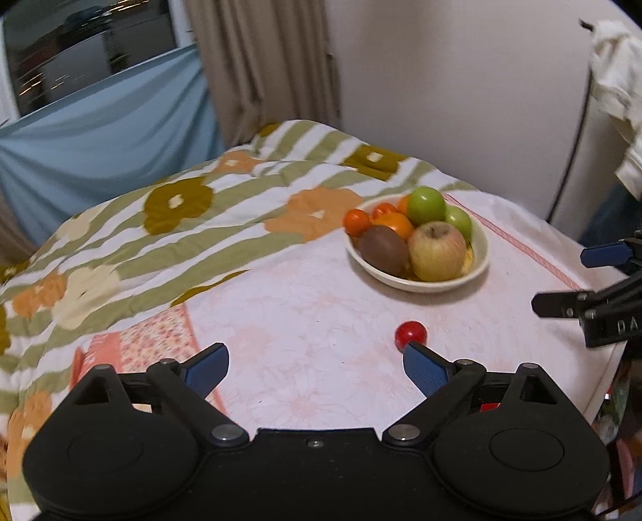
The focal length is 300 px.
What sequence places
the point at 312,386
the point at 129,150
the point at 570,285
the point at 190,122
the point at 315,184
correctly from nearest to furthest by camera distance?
1. the point at 312,386
2. the point at 570,285
3. the point at 315,184
4. the point at 129,150
5. the point at 190,122

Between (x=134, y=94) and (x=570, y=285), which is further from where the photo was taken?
(x=134, y=94)

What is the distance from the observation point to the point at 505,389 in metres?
0.081

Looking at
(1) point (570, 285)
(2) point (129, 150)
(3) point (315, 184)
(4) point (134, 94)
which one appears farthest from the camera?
(2) point (129, 150)

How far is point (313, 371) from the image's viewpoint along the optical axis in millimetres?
288

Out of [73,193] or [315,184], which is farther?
[73,193]

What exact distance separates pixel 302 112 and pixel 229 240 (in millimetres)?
987

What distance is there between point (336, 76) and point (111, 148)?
3.810 feet

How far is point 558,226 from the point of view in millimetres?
757

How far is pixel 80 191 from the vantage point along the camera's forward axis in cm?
106.5

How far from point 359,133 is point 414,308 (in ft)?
4.407

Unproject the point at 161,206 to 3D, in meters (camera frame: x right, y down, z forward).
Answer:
(-0.509, -0.238, 0.875)

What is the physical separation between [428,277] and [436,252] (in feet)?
0.104

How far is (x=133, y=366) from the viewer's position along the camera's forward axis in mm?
303

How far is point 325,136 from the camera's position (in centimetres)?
109.6

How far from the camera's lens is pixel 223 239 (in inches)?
29.84

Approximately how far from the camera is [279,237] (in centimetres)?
73.9

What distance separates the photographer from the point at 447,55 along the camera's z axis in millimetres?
764

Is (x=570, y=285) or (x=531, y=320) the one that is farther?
(x=570, y=285)

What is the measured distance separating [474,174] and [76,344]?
4.599ft

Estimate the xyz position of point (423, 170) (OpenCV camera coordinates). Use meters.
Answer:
(0.331, -0.331, 0.840)

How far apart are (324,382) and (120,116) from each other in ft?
4.737

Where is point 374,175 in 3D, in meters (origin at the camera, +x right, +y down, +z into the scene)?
(0.192, -0.336, 0.929)
